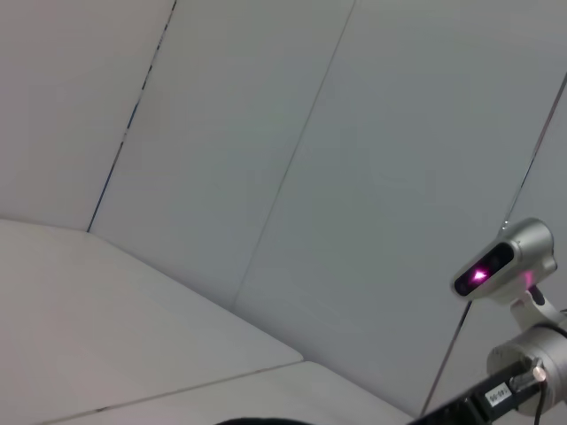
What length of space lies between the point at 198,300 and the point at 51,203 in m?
0.361

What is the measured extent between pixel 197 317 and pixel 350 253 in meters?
0.278

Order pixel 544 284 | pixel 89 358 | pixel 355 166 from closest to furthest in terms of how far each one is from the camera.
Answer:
pixel 89 358
pixel 544 284
pixel 355 166

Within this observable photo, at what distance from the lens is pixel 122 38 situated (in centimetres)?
108.0

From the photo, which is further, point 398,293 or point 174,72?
point 174,72

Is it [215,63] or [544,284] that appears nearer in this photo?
[544,284]

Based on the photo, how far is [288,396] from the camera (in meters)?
0.714

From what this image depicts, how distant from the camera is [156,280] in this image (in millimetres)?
1002

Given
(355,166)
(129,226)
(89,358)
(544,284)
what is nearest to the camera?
(89,358)

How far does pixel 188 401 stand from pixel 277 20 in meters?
0.746

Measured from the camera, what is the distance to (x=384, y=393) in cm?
86.7

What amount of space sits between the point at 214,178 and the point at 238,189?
0.060m

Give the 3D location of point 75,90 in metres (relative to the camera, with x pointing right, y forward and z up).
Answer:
(-0.383, 1.034, 0.238)

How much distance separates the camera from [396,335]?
0.873 m

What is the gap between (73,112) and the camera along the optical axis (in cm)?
104.4

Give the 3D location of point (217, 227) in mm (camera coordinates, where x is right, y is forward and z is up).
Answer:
(-117, 1044, -22)

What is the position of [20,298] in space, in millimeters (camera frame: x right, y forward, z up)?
(-317, 673, -103)

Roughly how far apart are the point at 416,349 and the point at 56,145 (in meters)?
0.751

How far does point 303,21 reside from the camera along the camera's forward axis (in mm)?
1023

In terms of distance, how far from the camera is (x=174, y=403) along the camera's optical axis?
1.867ft

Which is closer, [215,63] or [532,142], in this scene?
[532,142]

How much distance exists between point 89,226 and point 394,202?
65.7 cm

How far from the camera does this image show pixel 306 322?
941 mm
